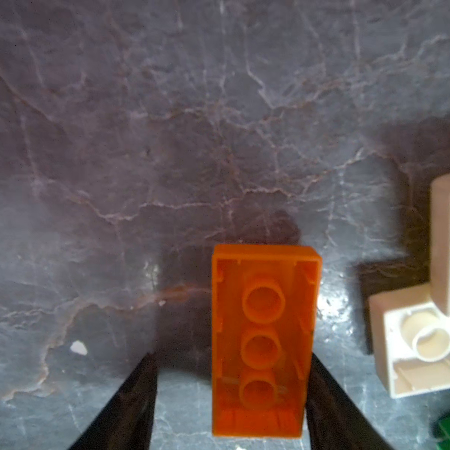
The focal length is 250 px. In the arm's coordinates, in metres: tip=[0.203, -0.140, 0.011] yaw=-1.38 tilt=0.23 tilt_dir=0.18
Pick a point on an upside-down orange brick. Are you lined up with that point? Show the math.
Upside-down orange brick: at (263, 339)
Spot straight below the gripper: (229, 366)
Error right in the image ≈ 0.010 m
Error up in the image ≈ 0.017 m
Image right, in the arm's axes = (cos(yaw), sin(yaw)) = (cos(-1.38), sin(-1.38)) = (0.190, -0.982)
Image up, in the arm's axes = (-sin(yaw), cos(yaw)) = (0.982, 0.190)
Move = error right · image right + error up · image up = 0.010 · (0.190, -0.982) + 0.017 · (0.982, 0.190) = (0.019, -0.007) m
Target = tip + move = (0.203, -0.140) + (0.019, -0.007) = (0.222, -0.147) m
Distance to move = √(0.019² + (-0.007)²) = 0.02025 m
Lined up (within 0.02 m)? 0.02025 ≥ 0.02, so no
